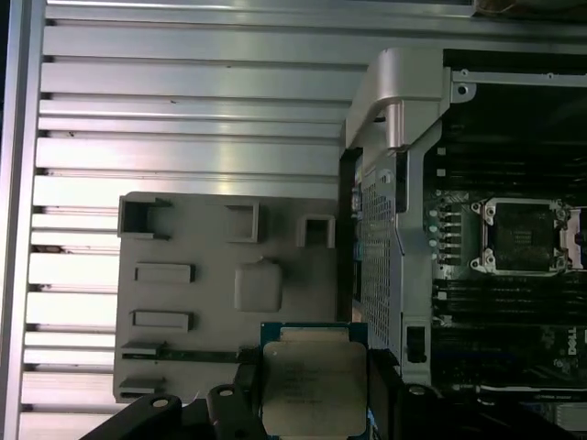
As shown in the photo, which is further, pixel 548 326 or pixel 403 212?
pixel 548 326

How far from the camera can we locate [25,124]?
37.2cm

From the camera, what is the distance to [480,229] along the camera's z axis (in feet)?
1.153

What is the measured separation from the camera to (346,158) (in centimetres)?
34.6

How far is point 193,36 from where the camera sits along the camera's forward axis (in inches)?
14.90

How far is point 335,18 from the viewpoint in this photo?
1.251 ft

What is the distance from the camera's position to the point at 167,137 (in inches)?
14.72

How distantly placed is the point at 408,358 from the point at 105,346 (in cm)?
30.6

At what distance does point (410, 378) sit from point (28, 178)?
0.400 m

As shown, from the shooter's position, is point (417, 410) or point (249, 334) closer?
point (417, 410)

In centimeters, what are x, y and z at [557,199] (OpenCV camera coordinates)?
(26.0, -2.5, 35.3)

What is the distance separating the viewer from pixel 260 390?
0.144 meters

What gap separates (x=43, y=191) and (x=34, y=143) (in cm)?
5.1

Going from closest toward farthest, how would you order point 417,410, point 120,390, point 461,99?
point 417,410 → point 461,99 → point 120,390

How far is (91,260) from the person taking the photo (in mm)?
366

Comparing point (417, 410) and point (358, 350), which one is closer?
point (417, 410)

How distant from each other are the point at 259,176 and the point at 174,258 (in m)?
0.118

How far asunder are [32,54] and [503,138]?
48.4 cm

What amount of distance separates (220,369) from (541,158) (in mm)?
380

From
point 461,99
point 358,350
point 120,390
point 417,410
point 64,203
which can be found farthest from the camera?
point 64,203

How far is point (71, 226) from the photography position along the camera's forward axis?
0.369m

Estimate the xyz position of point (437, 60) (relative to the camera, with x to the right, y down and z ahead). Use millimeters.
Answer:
(82, -93, 205)

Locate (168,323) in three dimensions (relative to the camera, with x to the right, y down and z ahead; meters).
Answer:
(-0.120, 0.095, 0.347)
